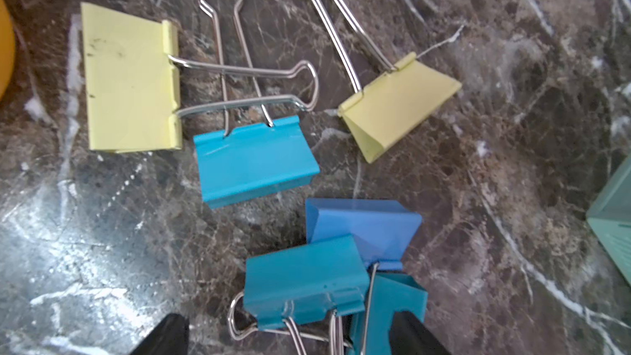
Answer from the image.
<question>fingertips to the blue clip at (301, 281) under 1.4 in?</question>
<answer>yes</answer>
